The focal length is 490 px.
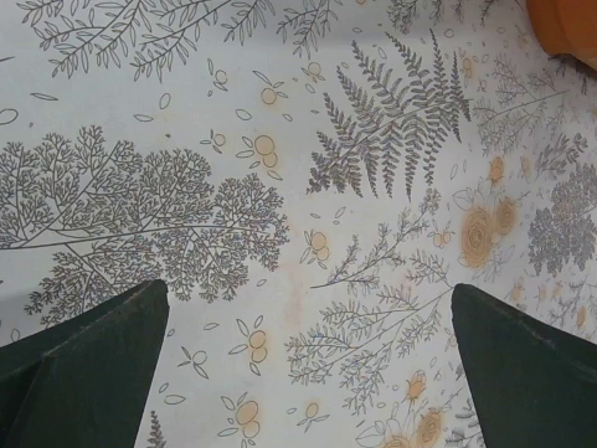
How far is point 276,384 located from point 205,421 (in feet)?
0.135

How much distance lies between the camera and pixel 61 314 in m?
0.187

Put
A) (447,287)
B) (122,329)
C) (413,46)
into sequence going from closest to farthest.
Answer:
(122,329), (413,46), (447,287)

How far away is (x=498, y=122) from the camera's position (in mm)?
366

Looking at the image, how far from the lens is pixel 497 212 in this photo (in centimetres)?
37.1

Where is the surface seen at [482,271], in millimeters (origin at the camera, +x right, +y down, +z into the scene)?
(139, 36, 363)

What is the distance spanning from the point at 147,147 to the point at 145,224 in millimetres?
32

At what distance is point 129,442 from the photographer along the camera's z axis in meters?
0.122

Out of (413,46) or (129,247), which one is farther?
(413,46)

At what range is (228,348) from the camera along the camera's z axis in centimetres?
23.2

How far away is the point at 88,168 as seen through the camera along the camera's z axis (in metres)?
0.191

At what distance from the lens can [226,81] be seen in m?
0.226

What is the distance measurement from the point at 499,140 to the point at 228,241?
0.797 feet

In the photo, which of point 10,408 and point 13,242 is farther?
point 13,242

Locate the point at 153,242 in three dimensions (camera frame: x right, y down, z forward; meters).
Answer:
(-0.061, 0.008, 0.208)

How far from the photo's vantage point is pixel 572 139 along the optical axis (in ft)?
1.464

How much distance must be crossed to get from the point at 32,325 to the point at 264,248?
10.5 centimetres

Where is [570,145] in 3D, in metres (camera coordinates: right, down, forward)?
(0.253, -0.073, 0.443)

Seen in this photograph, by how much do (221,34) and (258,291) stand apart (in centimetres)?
12.2

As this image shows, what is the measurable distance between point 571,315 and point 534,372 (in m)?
0.439

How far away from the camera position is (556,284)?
0.440m

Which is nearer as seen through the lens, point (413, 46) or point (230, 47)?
point (230, 47)

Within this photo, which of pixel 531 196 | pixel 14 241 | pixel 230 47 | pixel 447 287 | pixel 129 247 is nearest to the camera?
pixel 14 241
